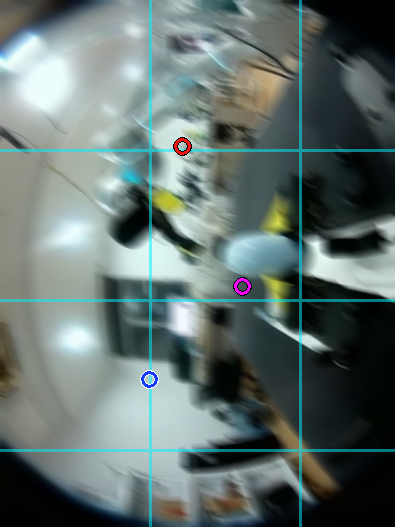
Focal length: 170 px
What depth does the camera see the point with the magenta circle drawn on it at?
About 0.55 m from the camera.

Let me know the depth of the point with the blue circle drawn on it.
About 2.35 m from the camera.

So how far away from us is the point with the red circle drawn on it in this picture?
It's roughly 2.66 m from the lens.

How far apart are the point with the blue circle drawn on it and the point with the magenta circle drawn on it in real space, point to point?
Roughly 2.91 m.

